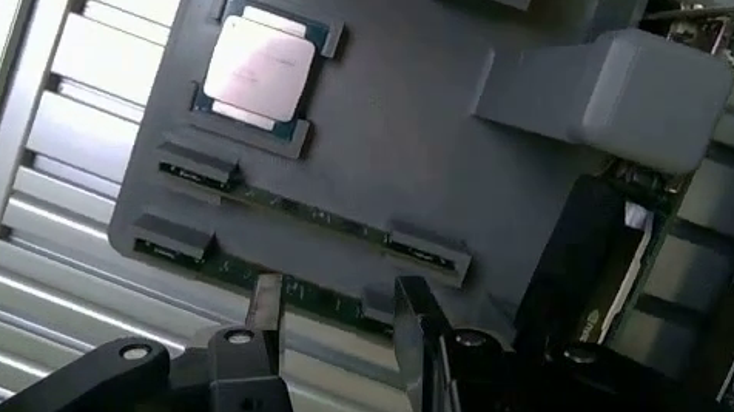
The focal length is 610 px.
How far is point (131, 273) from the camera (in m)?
0.301
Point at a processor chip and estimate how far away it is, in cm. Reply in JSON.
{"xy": [261, 62], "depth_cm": 26.5}
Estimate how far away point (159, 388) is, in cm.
9.8
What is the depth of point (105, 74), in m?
0.291
